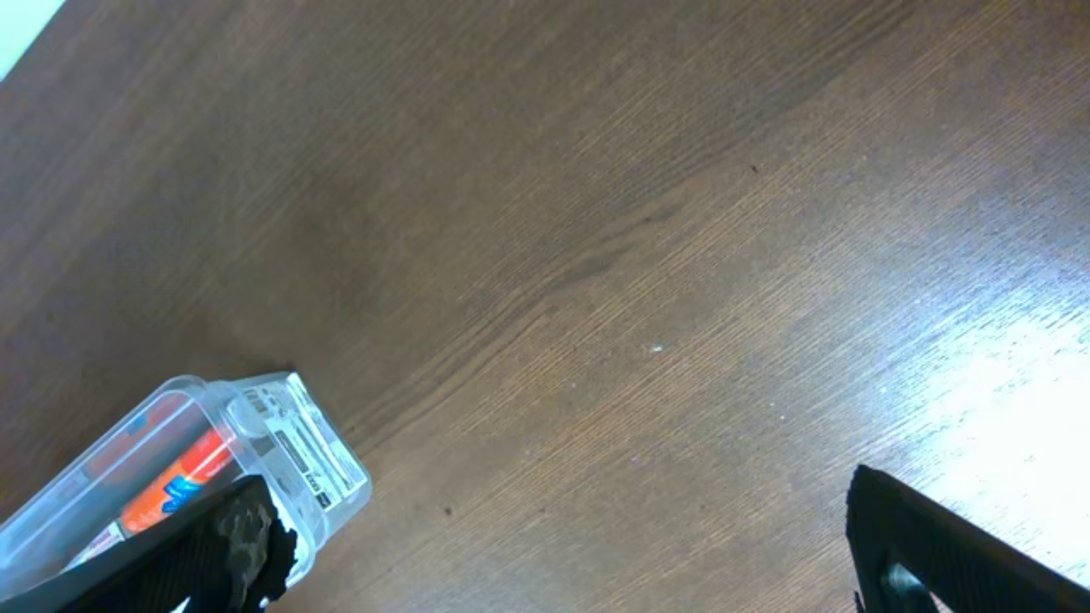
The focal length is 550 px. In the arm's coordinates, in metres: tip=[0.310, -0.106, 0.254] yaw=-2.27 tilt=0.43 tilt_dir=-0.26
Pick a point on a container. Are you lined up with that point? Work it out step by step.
Container: pixel (263, 414)
Going straight down, the gripper lands at: (621, 341)
Error right in the image ≈ -0.218 m
Error up in the image ≈ -0.046 m
Image right, in the arm's axes = (cos(yaw), sin(yaw)) = (cos(-2.27), sin(-2.27)) = (-0.644, -0.765)
Image up, in the arm's axes = (-sin(yaw), cos(yaw)) = (0.765, -0.644)
Move = error right × image right + error up × image up = -0.218 × (-0.644, -0.765) + (-0.046) × (0.765, -0.644) = (0.105, 0.196) m
Goal = tip + move = (0.310, -0.106) + (0.105, 0.196) = (0.415, 0.090) m
Distance to move = √(0.105² + 0.196²) = 0.222 m
Lined up (within 0.02 m)? 0.222 ≥ 0.02, so no
